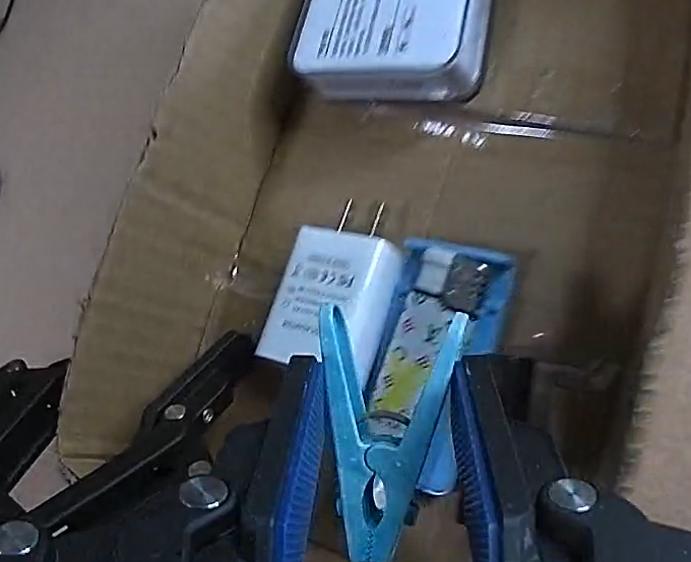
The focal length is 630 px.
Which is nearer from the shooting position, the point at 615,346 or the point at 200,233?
the point at 615,346

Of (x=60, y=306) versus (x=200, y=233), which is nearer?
(x=200, y=233)

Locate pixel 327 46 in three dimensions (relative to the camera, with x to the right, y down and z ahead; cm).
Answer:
(-0.7, -8.4, 21.6)

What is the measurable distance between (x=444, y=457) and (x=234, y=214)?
12.5cm

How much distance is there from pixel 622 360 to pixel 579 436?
0.087 ft

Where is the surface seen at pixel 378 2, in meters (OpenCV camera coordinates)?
(0.011, -0.100, 0.210)

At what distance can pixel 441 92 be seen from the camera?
0.209 m

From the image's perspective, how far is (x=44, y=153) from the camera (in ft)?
1.134

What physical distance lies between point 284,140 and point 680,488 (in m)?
0.197

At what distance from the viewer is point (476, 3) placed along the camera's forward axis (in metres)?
0.199

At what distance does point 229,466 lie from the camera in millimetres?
92

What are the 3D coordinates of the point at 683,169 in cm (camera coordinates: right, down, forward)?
(9.0, -2.8, 14.8)

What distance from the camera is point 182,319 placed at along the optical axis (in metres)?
0.237

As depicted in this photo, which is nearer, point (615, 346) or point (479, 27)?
point (615, 346)

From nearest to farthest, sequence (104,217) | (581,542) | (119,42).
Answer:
(581,542)
(104,217)
(119,42)

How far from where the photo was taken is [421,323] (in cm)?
18.7

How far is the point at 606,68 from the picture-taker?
0.192 metres

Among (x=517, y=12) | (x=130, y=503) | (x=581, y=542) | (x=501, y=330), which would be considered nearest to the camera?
(x=581, y=542)

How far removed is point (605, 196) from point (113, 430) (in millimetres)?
191

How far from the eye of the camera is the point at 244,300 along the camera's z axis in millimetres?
245

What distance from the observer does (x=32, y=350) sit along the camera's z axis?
1.033 ft

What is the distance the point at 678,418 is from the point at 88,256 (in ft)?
0.898

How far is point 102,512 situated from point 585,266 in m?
0.163
